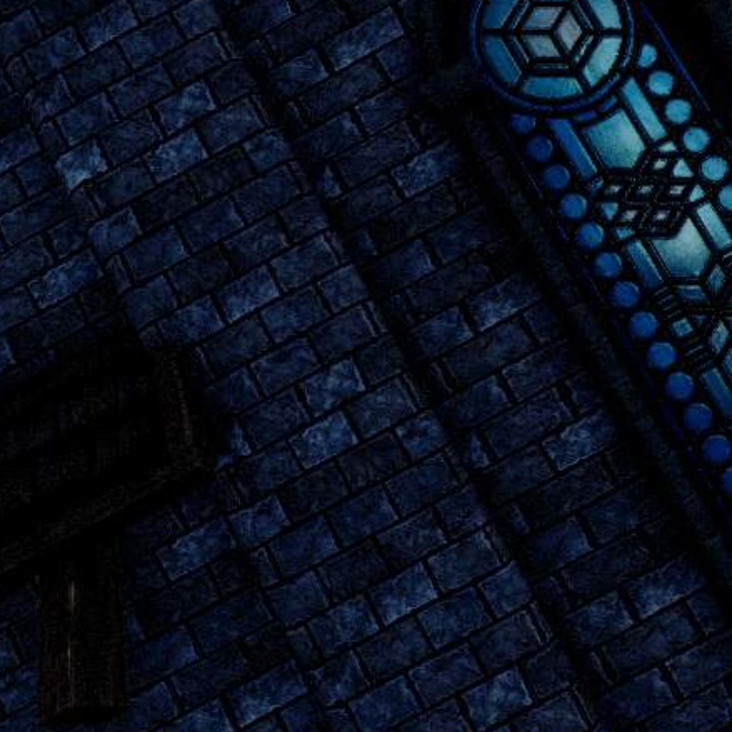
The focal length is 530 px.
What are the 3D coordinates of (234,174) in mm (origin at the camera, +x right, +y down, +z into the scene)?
(-608, -892, 2459)

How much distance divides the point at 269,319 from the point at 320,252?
38 cm

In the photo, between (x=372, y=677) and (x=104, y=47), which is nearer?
(x=372, y=677)

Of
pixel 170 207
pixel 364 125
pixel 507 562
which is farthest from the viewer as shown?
pixel 364 125

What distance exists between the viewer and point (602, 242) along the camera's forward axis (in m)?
2.56

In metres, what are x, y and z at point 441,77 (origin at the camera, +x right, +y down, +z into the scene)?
(0.36, -1.37, 2.48)

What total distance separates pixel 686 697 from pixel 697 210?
7.42 ft

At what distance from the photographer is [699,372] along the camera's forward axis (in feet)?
8.22

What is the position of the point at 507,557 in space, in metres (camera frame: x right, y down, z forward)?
(0.62, 0.83, 2.33)

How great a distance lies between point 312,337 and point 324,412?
1.12 feet

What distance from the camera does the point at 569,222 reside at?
8.45 feet

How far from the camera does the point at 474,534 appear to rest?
232 centimetres

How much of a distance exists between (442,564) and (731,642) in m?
1.39

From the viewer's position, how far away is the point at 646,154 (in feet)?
8.41

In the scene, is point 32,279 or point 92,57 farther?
point 32,279

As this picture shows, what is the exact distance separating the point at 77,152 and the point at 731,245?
3.15 metres

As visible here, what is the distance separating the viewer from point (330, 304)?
2.40m

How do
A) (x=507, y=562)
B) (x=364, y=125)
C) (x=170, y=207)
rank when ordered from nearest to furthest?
(x=507, y=562) < (x=170, y=207) < (x=364, y=125)

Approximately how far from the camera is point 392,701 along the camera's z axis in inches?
91.2

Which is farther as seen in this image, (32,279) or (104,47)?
(32,279)

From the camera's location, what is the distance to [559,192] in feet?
8.48

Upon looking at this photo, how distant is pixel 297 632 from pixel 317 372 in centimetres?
113

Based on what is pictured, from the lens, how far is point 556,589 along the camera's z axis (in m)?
2.49
